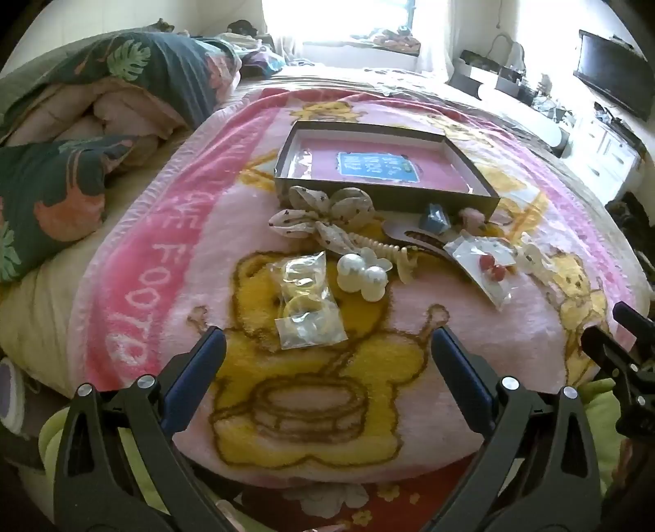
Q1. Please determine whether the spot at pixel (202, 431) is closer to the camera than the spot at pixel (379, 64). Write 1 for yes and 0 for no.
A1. 1

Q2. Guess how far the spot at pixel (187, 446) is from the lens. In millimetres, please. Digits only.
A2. 138

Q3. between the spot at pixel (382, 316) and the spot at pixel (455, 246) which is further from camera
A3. spot at pixel (455, 246)

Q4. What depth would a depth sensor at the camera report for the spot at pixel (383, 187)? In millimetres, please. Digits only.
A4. 276

